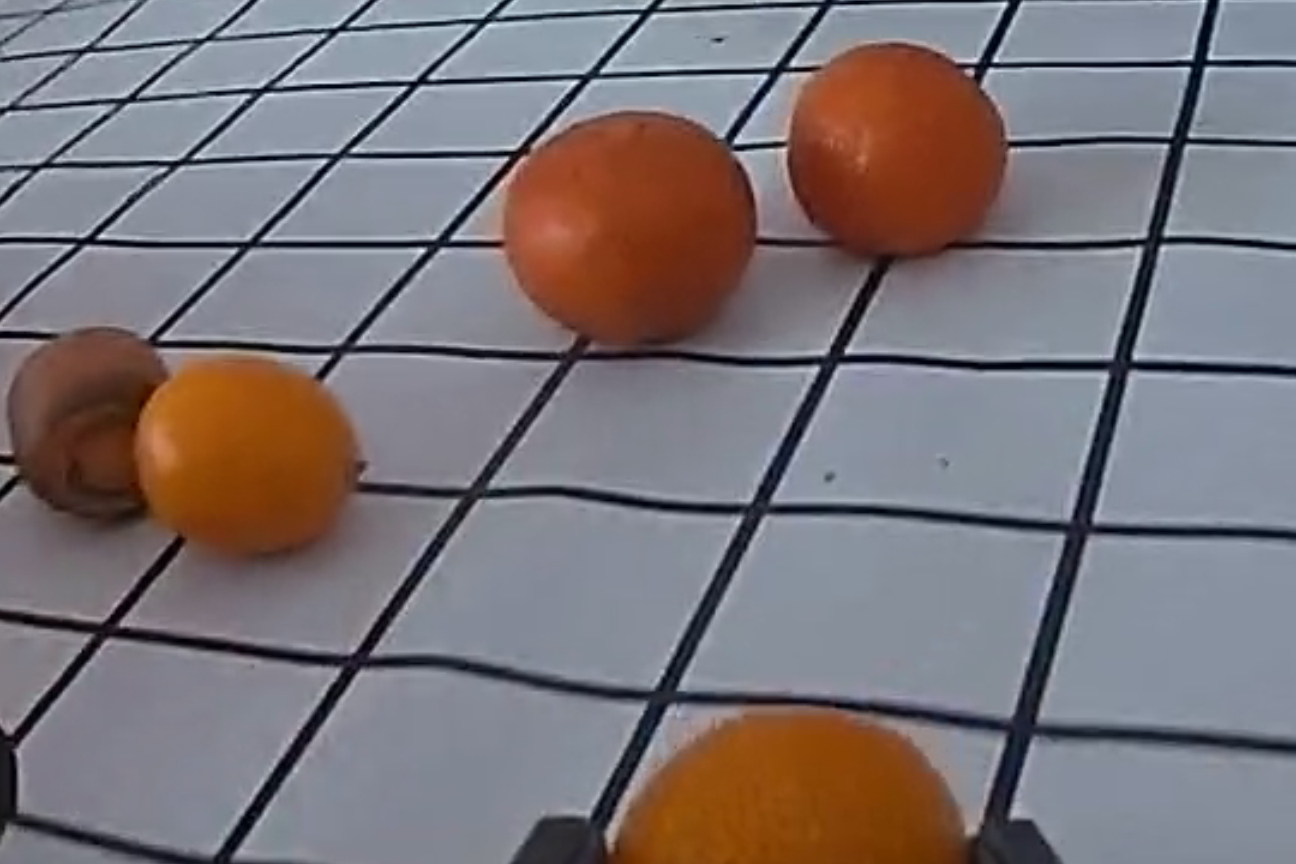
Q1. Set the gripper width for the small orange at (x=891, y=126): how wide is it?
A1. Approx. 1.5 in.

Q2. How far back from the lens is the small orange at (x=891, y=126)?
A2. Approx. 11.8 in.

